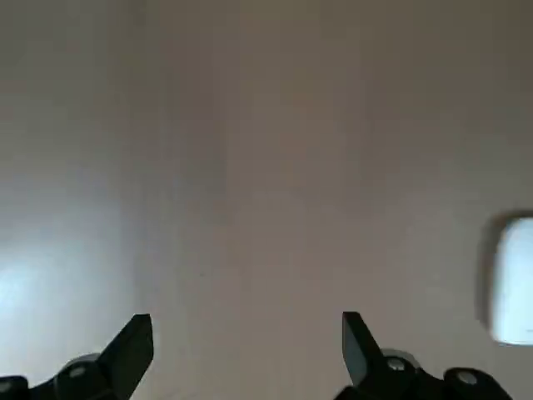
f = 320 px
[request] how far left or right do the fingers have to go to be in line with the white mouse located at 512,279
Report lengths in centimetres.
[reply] 20.2 centimetres right
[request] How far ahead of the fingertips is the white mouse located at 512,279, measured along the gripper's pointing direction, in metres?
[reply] Roughly 0.097 metres
